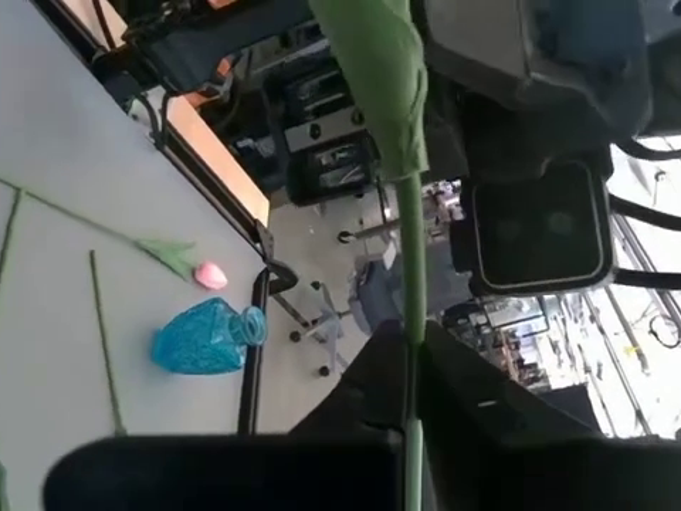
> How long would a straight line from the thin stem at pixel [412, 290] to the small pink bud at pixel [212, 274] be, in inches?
23.3 inches
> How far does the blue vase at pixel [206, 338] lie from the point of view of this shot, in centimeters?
50.4 centimeters
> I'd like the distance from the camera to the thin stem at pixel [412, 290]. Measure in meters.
0.095 meters
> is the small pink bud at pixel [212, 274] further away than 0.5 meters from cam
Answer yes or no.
yes
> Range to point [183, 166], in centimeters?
68.8 centimeters
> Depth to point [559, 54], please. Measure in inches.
4.7 inches
